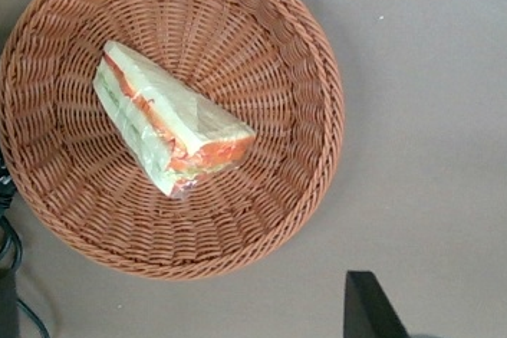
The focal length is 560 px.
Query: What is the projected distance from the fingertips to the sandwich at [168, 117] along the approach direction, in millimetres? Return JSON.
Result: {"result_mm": 249}
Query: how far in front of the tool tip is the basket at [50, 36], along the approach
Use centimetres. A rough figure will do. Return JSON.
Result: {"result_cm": 32}
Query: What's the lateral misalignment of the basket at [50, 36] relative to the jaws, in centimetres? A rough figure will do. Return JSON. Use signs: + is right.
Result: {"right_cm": -14}
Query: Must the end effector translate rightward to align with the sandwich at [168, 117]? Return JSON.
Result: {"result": false}
